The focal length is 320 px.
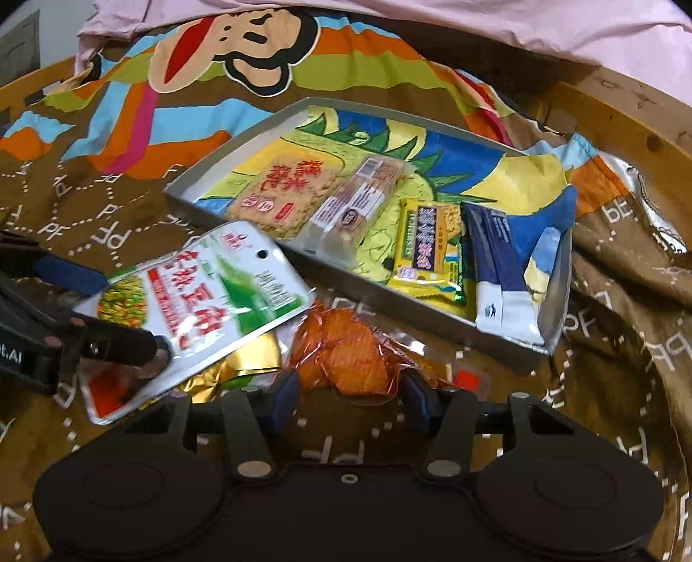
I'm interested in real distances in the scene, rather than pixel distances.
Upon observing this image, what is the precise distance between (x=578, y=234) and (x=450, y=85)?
0.330 metres

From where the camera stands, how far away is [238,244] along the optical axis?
20.7 centimetres

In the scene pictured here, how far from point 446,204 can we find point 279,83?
32.0 cm

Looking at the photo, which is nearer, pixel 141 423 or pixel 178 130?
pixel 141 423

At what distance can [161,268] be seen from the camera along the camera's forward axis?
18.9cm

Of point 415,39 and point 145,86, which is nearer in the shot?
point 145,86

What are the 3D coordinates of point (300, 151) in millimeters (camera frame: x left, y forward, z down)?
(58, 350, -172)

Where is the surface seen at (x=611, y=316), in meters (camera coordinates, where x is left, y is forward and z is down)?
(-0.176, 0.165, 0.012)

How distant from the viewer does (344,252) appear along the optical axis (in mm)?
217

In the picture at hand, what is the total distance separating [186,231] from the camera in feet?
0.879

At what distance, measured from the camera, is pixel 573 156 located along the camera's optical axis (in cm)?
28.8

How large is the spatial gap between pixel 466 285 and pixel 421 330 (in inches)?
2.10

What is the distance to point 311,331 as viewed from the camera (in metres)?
0.155

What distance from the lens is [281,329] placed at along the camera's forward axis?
19.0 centimetres

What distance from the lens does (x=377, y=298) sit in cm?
20.0

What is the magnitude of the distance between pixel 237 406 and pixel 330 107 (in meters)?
0.420

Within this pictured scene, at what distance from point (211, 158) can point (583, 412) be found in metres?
0.402

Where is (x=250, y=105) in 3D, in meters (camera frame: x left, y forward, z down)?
(0.134, 0.364, -0.260)

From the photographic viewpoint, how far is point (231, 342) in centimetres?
17.3

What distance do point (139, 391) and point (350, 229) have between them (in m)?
0.174

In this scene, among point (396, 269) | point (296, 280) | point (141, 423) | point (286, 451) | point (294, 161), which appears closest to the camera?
point (141, 423)

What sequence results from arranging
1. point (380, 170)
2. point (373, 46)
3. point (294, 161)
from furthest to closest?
point (373, 46)
point (294, 161)
point (380, 170)

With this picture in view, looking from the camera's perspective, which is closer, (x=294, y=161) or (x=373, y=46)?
(x=294, y=161)
